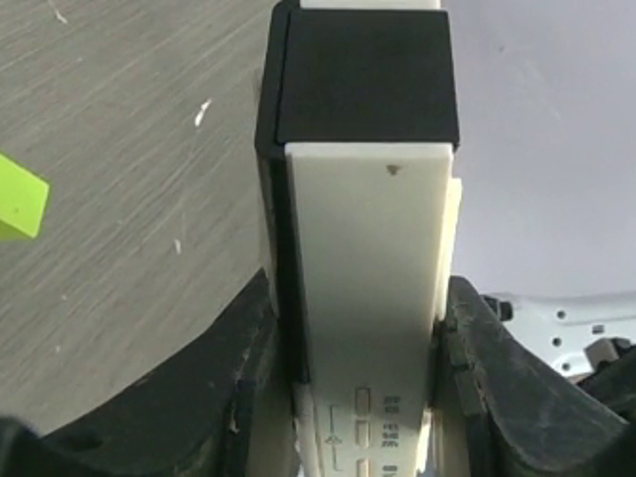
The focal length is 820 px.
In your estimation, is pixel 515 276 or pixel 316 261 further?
pixel 515 276

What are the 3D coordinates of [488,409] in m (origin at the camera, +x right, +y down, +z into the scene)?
(0.017, 0.017, 0.083)

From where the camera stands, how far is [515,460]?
0.063 m

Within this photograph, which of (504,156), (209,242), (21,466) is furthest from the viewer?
(504,156)

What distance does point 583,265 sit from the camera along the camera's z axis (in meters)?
0.860

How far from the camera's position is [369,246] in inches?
4.11

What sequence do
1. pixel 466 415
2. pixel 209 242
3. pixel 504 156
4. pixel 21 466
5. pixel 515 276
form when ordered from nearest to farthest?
pixel 21 466, pixel 466 415, pixel 209 242, pixel 504 156, pixel 515 276

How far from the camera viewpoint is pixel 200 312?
49.9cm

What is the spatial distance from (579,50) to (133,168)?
1.544ft

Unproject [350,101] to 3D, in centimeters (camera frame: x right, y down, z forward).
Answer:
(0.4, -1.6, 9.5)

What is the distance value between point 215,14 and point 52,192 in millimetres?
202

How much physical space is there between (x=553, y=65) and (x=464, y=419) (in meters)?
0.727

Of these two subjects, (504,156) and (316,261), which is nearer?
(316,261)

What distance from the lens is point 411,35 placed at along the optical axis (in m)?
0.100

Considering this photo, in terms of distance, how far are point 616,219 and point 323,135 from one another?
788 mm

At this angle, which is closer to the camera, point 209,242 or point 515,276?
point 209,242

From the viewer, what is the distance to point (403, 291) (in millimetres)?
112

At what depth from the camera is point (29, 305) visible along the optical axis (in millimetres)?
373

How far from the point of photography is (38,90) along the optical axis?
15.18 inches

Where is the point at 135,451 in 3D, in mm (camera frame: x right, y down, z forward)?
(-15, 18, 72)

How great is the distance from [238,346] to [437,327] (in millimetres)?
28

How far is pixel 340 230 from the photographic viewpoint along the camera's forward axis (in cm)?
10.3

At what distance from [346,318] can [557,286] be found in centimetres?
80.9
